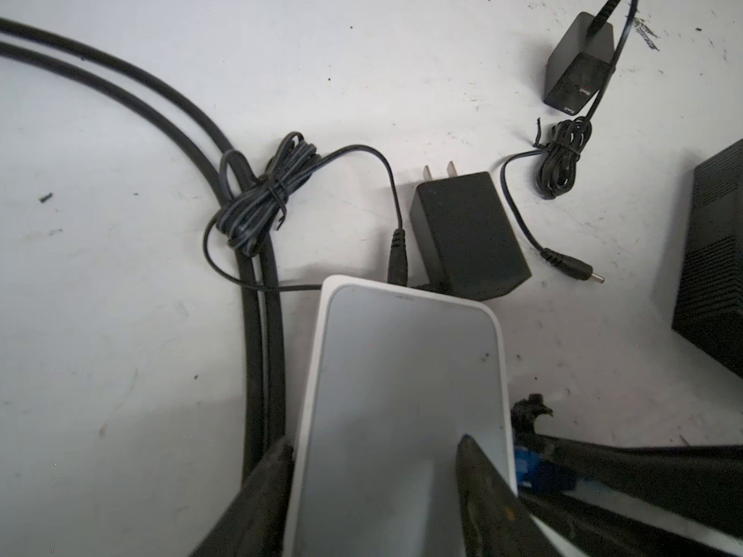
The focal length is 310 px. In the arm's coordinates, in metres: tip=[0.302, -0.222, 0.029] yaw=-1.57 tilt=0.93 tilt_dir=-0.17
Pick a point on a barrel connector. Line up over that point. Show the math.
Barrel connector: at (397, 255)
Where the gripper would land: (370, 452)
Error right in the picture ≈ 0.014 m
Error up in the picture ≈ 0.069 m
Picture right, in the arm's axes = (cos(yaw), sin(yaw)) = (cos(-1.57), sin(-1.57)) = (0.001, -1.000)
Picture up, in the arm's axes = (-sin(yaw), cos(yaw)) = (1.000, 0.001)
Move = error right × picture right + error up × picture up = 0.014 × (0.001, -1.000) + 0.069 × (1.000, 0.001) = (0.069, -0.014) m
Goal = tip + move = (0.302, -0.222) + (0.069, -0.014) = (0.371, -0.236) m
Length of the move = √(0.069² + (-0.014)²) = 0.070 m
Lined up before moving (within 0.02 m)? 0.070 ≥ 0.02, so no
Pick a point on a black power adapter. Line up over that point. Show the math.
Black power adapter: at (469, 236)
Where the gripper would land: (370, 452)
Error right in the picture ≈ 0.042 m
Error up in the picture ≈ 0.074 m
Picture right, in the arm's axes = (cos(yaw), sin(yaw)) = (cos(-1.57), sin(-1.57)) = (0.001, -1.000)
Picture up, in the arm's axes = (-sin(yaw), cos(yaw)) = (1.000, 0.001)
Move = error right × picture right + error up × picture up = 0.042 × (0.001, -1.000) + 0.074 × (1.000, 0.001) = (0.074, -0.042) m
Goal = tip + move = (0.302, -0.222) + (0.074, -0.042) = (0.376, -0.264) m
Length of the move = √(0.074² + (-0.042)²) = 0.085 m
Lined up before moving (within 0.02 m)? 0.085 ≥ 0.02, so no
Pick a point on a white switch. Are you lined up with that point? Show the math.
White switch: at (402, 376)
Where the gripper would land: (370, 452)
Error right in the picture ≈ 0.010 m
Error up in the picture ≈ 0.020 m
Picture right, in the arm's axes = (cos(yaw), sin(yaw)) = (cos(-1.57), sin(-1.57)) = (0.001, -1.000)
Picture up, in the arm's axes = (-sin(yaw), cos(yaw)) = (1.000, 0.001)
Move = error right × picture right + error up × picture up = 0.010 × (0.001, -1.000) + 0.020 × (1.000, 0.001) = (0.020, -0.010) m
Goal = tip + move = (0.302, -0.222) + (0.020, -0.010) = (0.322, -0.232) m
Length of the move = √(0.020² + (-0.010)²) = 0.022 m
Lined up (within 0.02 m)? 0.022 ≥ 0.02, so no
